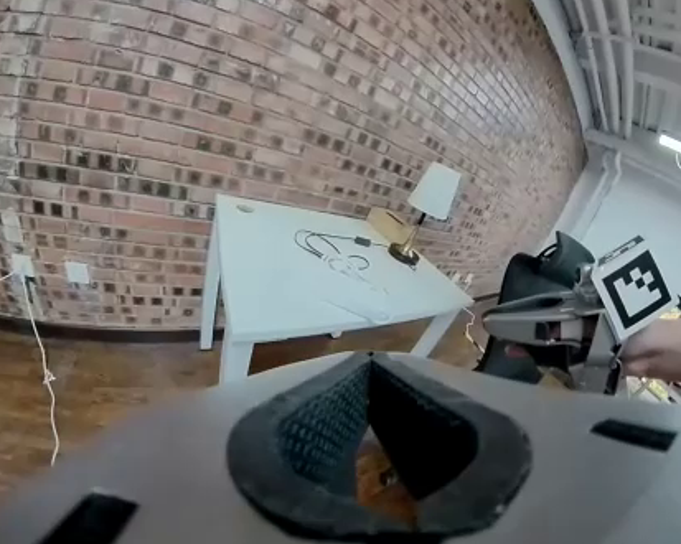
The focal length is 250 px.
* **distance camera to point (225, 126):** 67.5 cm
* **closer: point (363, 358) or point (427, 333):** Point (363, 358)
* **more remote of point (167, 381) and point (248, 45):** Point (167, 381)
